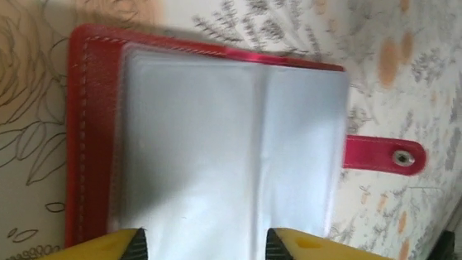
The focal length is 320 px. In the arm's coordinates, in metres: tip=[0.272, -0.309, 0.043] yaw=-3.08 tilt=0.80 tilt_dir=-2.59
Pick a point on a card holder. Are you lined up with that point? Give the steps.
Card holder: pixel (206, 149)
Spot straight below the gripper: (168, 223)
Error right in the picture ≈ 0.017 m
Error up in the picture ≈ 0.024 m
Picture right, in the arm's axes = (cos(yaw), sin(yaw)) = (cos(-3.08), sin(-3.08)) = (-0.998, -0.062)
Picture up, in the arm's axes = (-sin(yaw), cos(yaw)) = (0.062, -0.998)
Move = error right * picture right + error up * picture up = 0.017 * (-0.998, -0.062) + 0.024 * (0.062, -0.998) = (-0.015, -0.025) m
Goal = tip + move = (0.272, -0.309) + (-0.015, -0.025) = (0.257, -0.334) m
Length of the move = sqrt((-0.015)^2 + (-0.025)^2) = 0.029 m
Lined up (within 0.02 m)? 0.029 >= 0.02, so no
